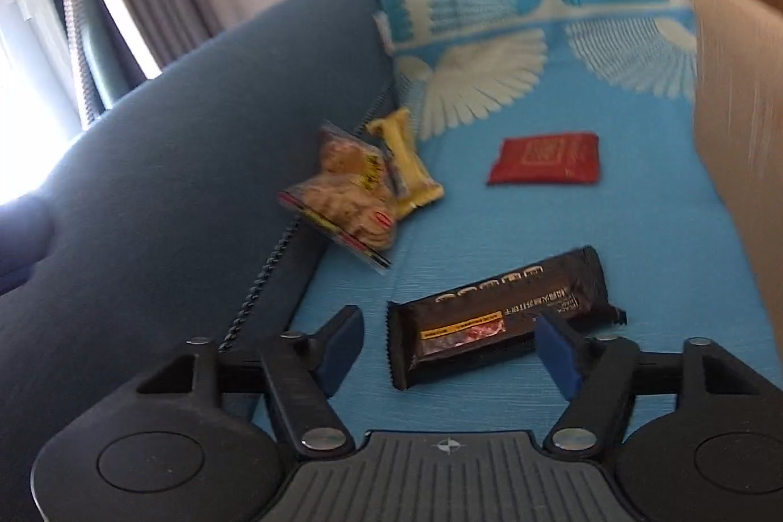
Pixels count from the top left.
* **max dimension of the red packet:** 77 mm
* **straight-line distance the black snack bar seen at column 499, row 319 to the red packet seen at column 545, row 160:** 141 mm
